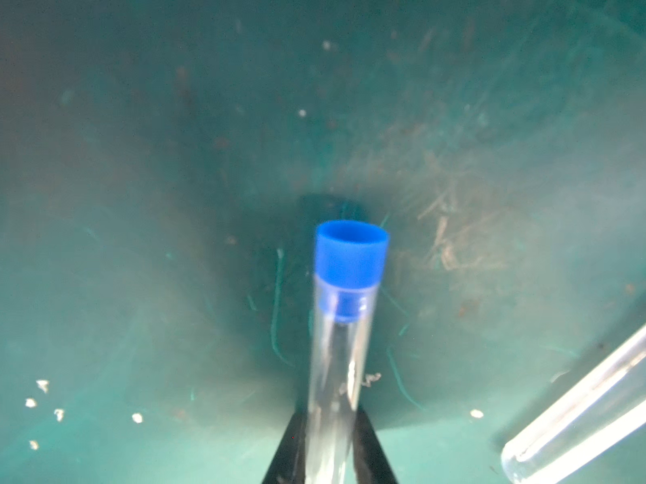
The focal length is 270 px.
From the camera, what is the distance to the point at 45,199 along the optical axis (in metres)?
0.07

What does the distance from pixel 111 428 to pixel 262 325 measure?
0.263ft

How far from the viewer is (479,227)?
2.63 inches

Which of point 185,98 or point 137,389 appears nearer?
point 185,98

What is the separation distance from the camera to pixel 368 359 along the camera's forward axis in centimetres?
8.4

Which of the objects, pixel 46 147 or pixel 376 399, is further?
pixel 376 399

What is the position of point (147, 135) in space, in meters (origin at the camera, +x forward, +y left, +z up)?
(0.063, 0.039, 0.022)

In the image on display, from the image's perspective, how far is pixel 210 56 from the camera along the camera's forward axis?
0.06m

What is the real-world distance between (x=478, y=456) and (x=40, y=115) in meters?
0.17

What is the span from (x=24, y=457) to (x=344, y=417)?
5.52 inches

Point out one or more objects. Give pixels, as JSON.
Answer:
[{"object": "test tube", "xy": [336, 355]}]

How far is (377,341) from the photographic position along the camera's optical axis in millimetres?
82

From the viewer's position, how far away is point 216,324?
0.08 m

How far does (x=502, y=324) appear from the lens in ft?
0.25

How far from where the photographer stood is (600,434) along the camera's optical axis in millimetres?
91

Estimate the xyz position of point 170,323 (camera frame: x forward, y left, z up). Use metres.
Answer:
(0.083, 0.046, -0.024)
